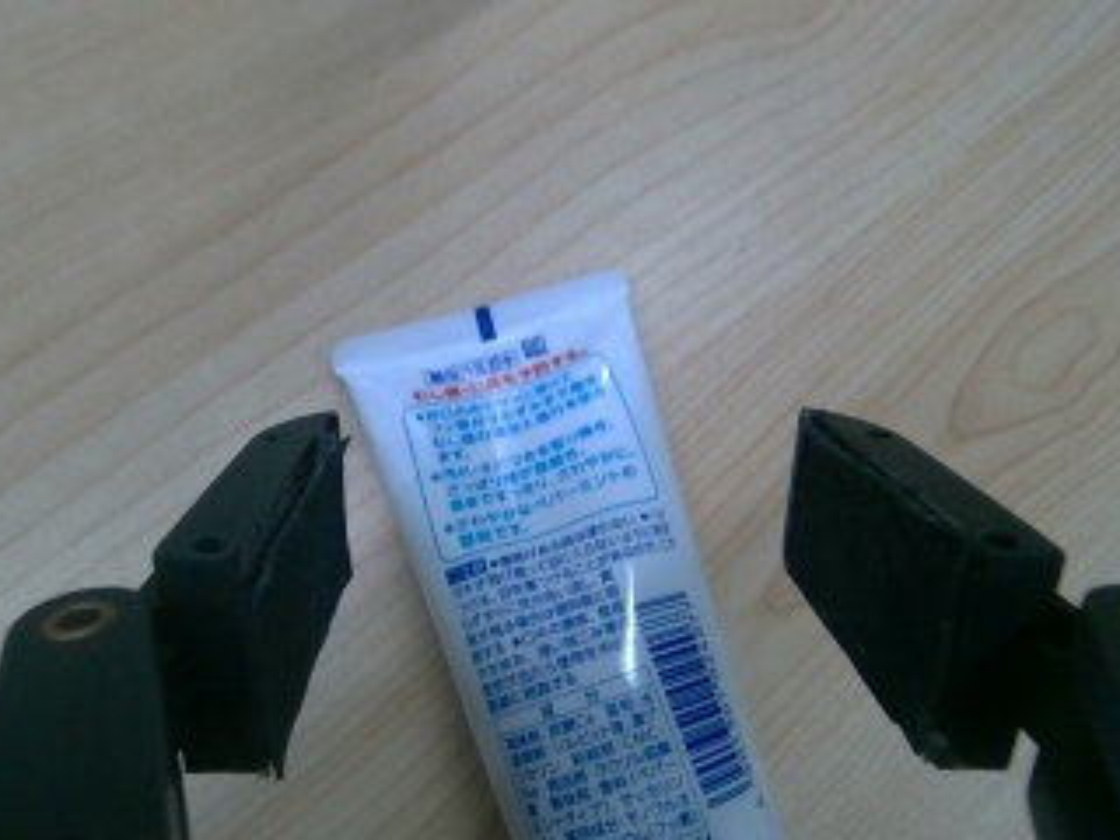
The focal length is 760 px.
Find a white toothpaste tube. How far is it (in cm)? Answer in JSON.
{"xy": [502, 393], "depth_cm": 15.1}
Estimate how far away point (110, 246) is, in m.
0.162
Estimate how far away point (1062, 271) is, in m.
0.171
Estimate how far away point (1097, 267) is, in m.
0.171
